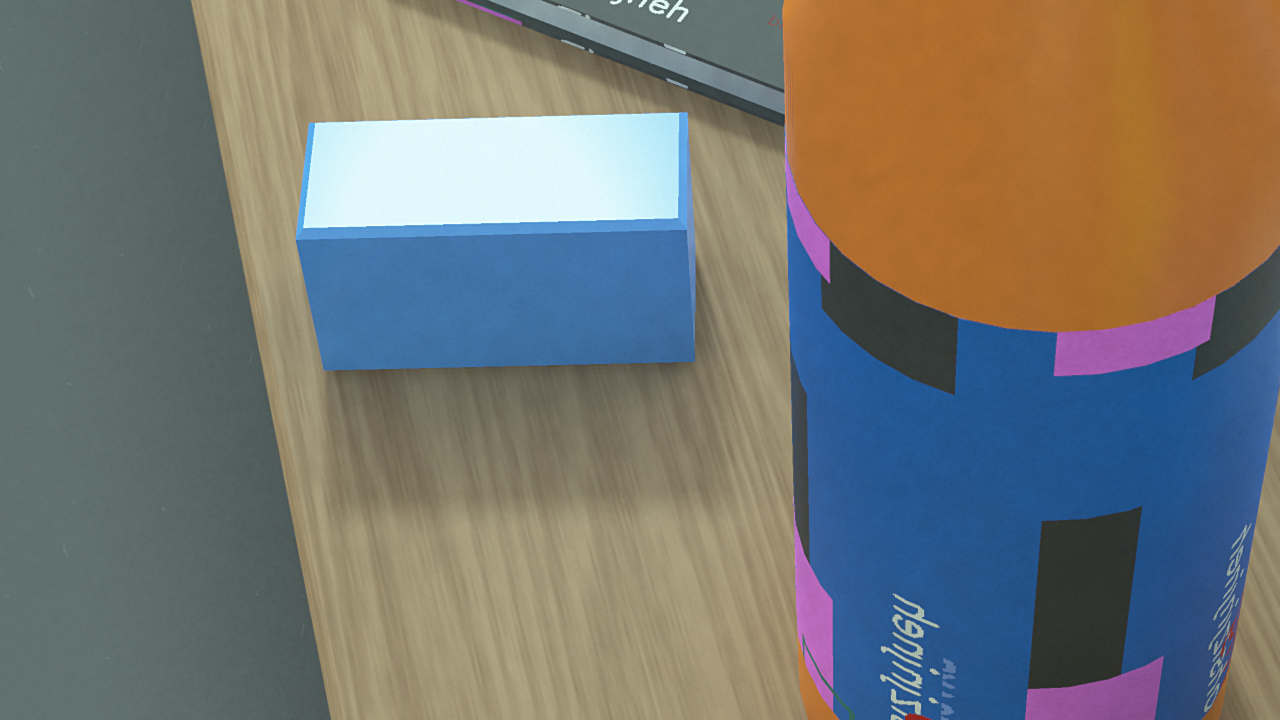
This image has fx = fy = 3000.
<question>With the gripper opened to 0.09 m, will the block at (x=499, y=241) fit between the fingers? Write 1 for yes and 0 for no.</question>
<answer>1</answer>
<question>Length of the block at (x=499, y=241)? Give it in m. A rough figure will do.</question>
<answer>0.06 m</answer>
<question>Looking at this photo, what's the depth of the block at (x=499, y=241)? Give it in m. A rough figure will do.</question>
<answer>0.48 m</answer>
